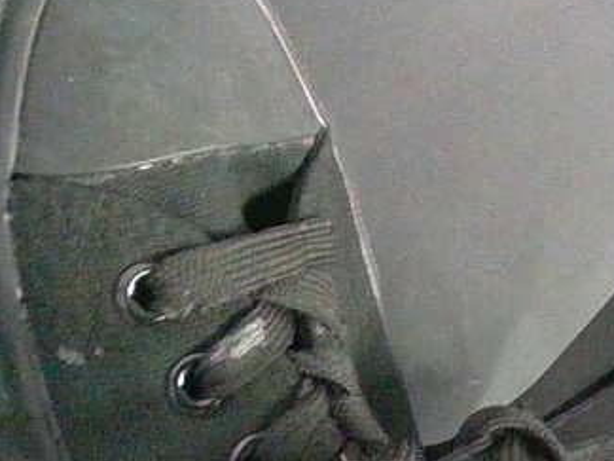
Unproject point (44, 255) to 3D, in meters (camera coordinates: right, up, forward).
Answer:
(-0.038, -0.004, 0.113)

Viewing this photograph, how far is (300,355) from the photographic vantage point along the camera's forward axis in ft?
0.421

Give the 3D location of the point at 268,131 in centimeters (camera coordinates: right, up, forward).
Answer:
(-0.7, 1.8, 13.8)

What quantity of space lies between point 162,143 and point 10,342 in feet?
0.124

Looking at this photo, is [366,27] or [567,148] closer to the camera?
[366,27]

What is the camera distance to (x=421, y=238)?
23.7cm

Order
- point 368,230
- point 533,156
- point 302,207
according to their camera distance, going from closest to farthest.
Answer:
point 302,207 < point 368,230 < point 533,156

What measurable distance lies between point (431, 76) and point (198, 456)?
181 millimetres

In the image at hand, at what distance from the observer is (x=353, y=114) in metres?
0.228

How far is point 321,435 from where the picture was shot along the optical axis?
0.126 m

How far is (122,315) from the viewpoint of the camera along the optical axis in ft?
0.376

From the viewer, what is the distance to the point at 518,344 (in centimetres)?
26.2

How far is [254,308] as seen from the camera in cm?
12.4

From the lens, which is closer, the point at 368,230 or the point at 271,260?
the point at 271,260

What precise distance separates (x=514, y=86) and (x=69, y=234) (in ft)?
0.767

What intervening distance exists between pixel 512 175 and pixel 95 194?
20.6cm

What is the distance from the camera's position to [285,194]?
0.144 m

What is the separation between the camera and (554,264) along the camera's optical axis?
0.294m

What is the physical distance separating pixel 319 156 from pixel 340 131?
0.074 metres

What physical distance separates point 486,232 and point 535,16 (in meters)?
0.125

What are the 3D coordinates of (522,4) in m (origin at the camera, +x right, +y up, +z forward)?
(0.095, 0.099, 0.325)

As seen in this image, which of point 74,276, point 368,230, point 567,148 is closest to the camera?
point 74,276

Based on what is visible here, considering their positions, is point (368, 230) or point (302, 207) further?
point (368, 230)
